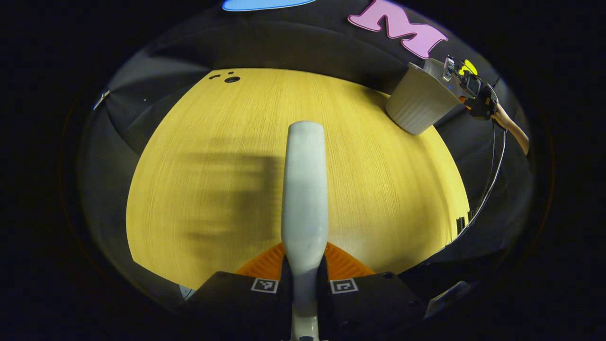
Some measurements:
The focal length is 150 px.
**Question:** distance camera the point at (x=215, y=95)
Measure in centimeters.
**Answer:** 32.3 cm

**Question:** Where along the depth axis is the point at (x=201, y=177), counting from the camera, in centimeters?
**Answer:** 22.2 cm

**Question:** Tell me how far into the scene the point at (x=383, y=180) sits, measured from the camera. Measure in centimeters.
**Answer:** 28.8 cm

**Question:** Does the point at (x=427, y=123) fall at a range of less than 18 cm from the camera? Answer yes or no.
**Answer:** no

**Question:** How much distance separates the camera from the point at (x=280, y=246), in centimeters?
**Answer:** 12.1 cm

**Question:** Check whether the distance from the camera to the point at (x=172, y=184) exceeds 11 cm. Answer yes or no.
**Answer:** yes

